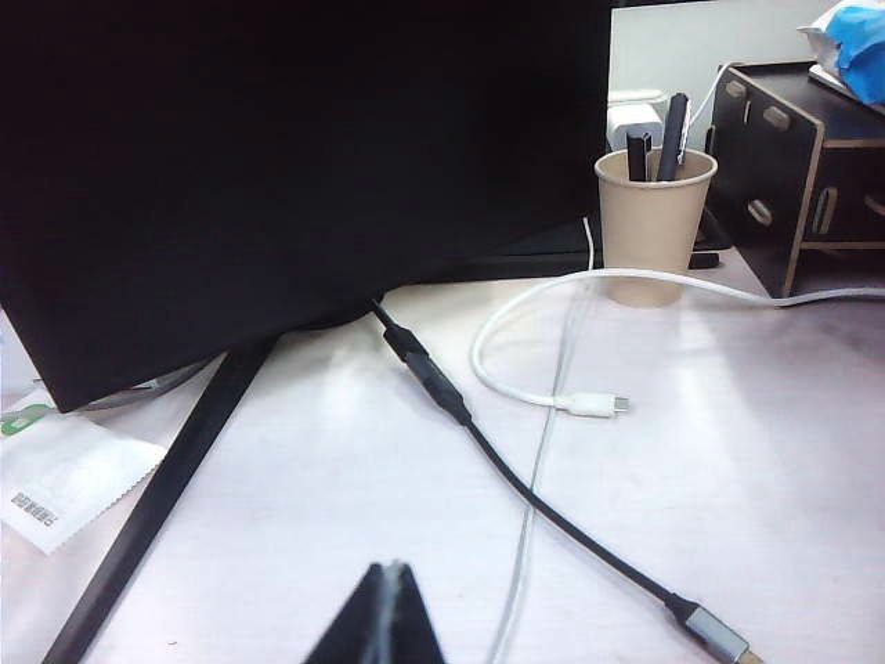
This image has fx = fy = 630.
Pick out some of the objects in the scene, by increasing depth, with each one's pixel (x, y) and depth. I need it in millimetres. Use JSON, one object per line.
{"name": "black USB adapter cable", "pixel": [721, 641], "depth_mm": 225}
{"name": "black monitor", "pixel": [183, 181], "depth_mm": 295}
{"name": "white paper packet", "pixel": [60, 473], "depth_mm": 342}
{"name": "white USB cable", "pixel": [581, 404], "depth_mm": 343}
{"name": "black pen", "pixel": [638, 145], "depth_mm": 369}
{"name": "paper cup", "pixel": [651, 224], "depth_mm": 404}
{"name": "black pen", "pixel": [676, 118], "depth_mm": 421}
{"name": "white power adapter", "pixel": [621, 118], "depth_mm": 536}

